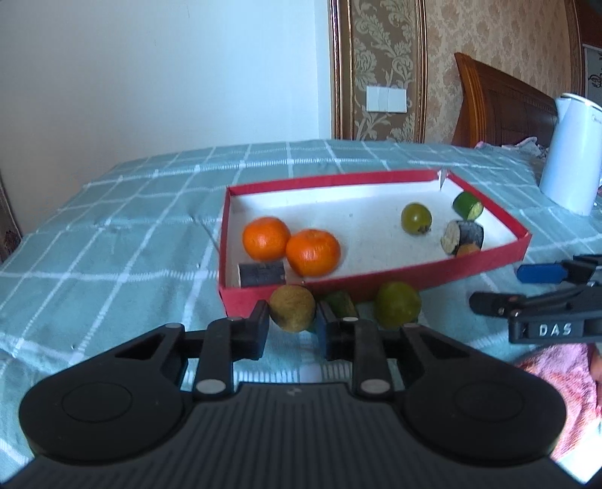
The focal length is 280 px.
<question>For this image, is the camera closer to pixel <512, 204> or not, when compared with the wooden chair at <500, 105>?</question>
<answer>Yes.</answer>
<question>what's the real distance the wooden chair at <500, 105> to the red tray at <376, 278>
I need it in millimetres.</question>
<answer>1377</answer>
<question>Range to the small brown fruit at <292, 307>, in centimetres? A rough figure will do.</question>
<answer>14</answer>
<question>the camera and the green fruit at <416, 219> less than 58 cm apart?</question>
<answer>Yes.</answer>
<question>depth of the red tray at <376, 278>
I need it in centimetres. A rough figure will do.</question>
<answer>19</answer>
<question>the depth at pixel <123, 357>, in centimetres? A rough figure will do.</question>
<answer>7</answer>
